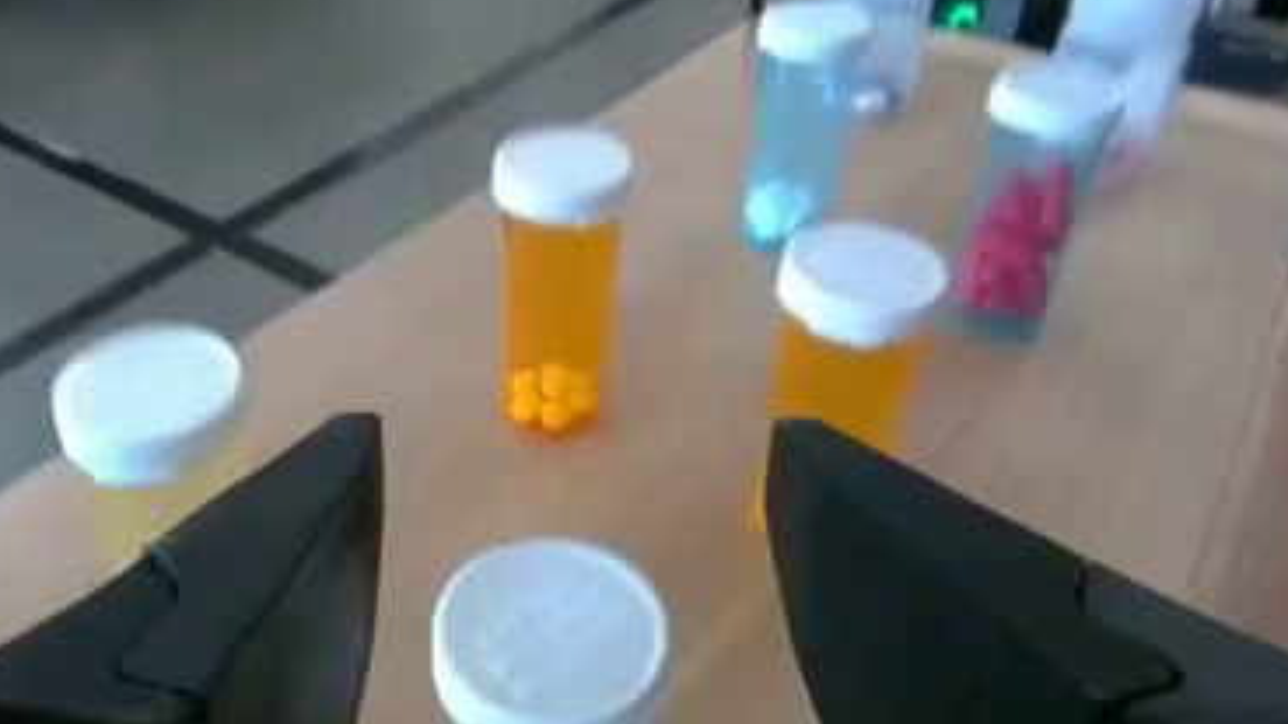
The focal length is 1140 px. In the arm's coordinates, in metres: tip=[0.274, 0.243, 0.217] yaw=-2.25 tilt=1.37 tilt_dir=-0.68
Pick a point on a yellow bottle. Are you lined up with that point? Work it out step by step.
Yellow bottle: at (554, 701)
Spot straight below the gripper: (589, 657)
Gap right in the image ≈ -0.004 m
Gap up in the image ≈ -0.006 m
Image right, in the arm's axes = (cos(yaw), sin(yaw)) = (cos(-2.25), sin(-2.25)) = (-0.628, -0.778)
Image up, in the arm's axes = (-sin(yaw), cos(yaw)) = (0.778, -0.628)
Move = gap right * image right + gap up * image up = -0.004 * (-0.628, -0.778) + (-0.006) * (0.778, -0.628) = (-0.002, 0.007) m
New position = tip + move = (0.274, 0.243) + (-0.002, 0.007) = (0.272, 0.250) m
Distance to move = sqrt((-0.002)^2 + 0.007^2) = 0.007 m
Lined up (within 0.02 m)? 0.007 < 0.02, so yes
